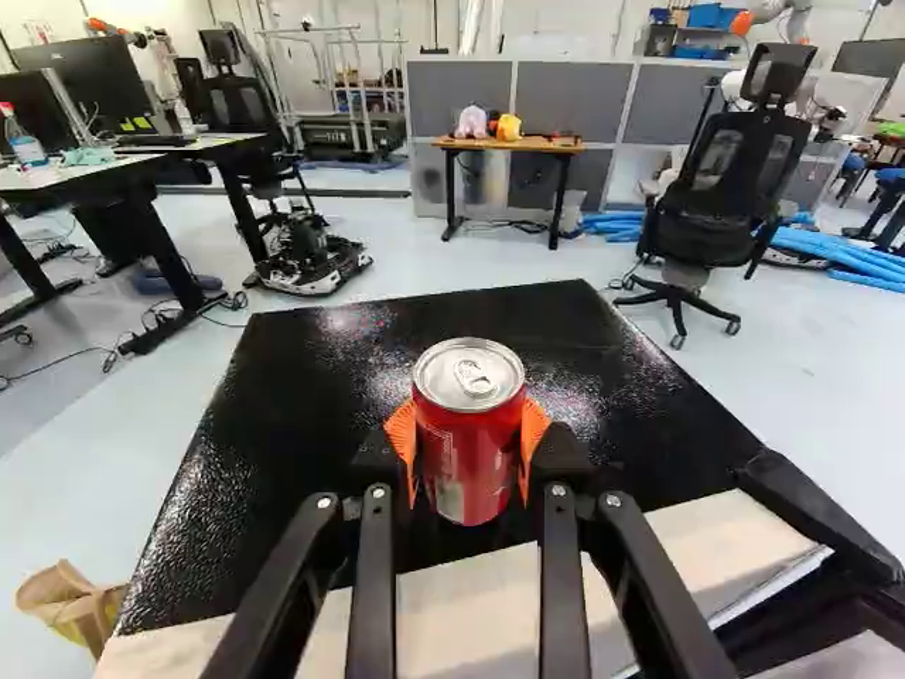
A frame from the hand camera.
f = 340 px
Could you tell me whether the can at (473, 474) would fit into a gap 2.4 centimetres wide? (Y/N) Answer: N.
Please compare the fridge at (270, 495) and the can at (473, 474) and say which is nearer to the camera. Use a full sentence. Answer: Of the fridge at (270, 495) and the can at (473, 474), the camera is closer to the can.
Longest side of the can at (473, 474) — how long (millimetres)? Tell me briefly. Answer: At its longest, the can at (473, 474) measures roughly 110 millimetres.
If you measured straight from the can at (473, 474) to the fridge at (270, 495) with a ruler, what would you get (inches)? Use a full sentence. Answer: Measured in 3D, the distance from the can at (473, 474) to the fridge at (270, 495) is 6.4 inches.
